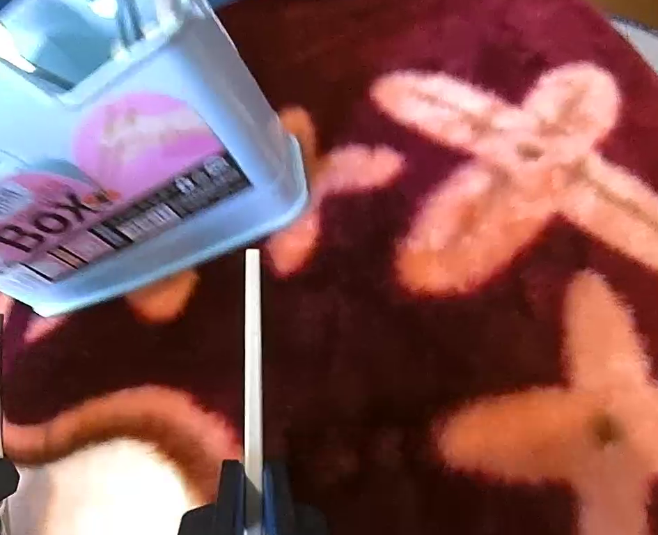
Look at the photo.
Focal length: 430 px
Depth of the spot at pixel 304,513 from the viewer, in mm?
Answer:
87 millimeters
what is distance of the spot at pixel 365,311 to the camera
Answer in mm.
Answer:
153 millimeters
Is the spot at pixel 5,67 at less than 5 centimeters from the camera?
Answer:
no
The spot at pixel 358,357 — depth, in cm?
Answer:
14.4 centimeters
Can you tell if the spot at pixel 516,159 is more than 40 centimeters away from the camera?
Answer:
no
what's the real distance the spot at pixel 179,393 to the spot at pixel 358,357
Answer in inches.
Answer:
2.9 inches
